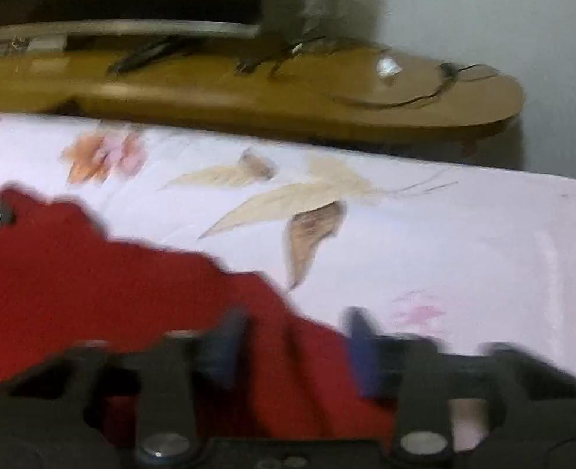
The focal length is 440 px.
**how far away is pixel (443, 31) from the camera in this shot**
82.9 cm.

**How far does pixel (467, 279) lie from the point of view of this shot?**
20.2 cm.

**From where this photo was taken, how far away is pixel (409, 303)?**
18.8 cm.

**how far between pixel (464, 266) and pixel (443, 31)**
80.6 cm.

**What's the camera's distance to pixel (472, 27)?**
81.0 cm.

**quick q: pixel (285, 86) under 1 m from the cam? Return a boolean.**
True

